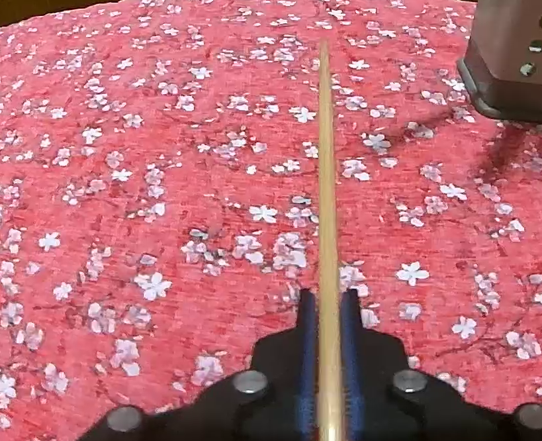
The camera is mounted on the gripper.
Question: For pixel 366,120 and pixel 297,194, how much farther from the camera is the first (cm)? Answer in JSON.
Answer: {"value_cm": 2.4}

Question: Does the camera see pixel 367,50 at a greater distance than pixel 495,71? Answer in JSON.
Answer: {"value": true}

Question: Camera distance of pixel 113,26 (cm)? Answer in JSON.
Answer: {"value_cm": 27.1}

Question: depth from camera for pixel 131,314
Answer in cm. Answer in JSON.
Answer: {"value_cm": 13.4}

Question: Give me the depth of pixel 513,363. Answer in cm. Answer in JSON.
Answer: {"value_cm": 11.0}

